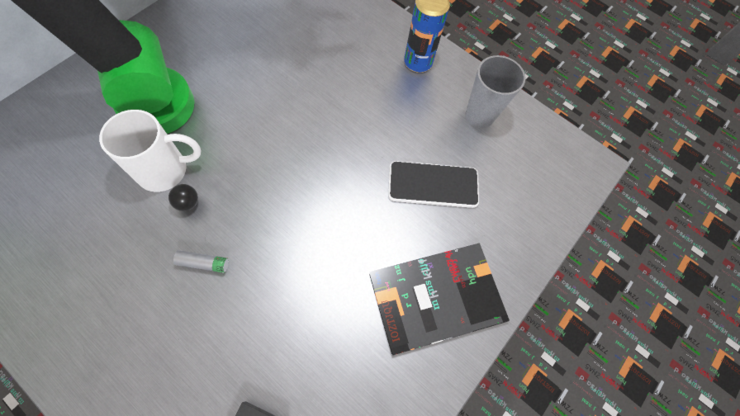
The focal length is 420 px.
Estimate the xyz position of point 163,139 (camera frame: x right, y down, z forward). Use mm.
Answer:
(-280, -93, 570)

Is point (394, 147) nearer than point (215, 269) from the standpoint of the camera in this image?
No

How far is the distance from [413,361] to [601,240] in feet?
4.48

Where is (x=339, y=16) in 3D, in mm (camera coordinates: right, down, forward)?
(-58, -363, 791)

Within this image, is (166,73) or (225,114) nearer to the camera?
(166,73)

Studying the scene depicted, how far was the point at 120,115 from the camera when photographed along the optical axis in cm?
56.4

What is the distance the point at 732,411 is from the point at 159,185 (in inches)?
74.36

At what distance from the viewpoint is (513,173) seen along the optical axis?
0.69 meters

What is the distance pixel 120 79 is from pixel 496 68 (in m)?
0.54

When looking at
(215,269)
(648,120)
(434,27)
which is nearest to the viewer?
(215,269)

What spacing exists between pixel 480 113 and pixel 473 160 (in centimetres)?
7.6

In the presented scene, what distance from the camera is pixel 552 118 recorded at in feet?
2.41

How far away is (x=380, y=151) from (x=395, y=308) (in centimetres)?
25.5

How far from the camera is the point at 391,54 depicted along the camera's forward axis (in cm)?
76.4

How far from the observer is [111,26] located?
0.52 metres

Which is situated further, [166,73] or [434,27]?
[434,27]

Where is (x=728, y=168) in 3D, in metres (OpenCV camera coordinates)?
(1.539, -0.169, 1.801)

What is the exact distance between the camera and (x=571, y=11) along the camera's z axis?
2095mm

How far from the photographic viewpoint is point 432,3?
25.00 inches

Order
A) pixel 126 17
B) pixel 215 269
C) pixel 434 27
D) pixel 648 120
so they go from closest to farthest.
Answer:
pixel 215 269, pixel 434 27, pixel 126 17, pixel 648 120

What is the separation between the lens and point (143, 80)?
0.57m

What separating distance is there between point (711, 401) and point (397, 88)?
158.4cm

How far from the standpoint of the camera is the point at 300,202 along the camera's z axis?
643 mm
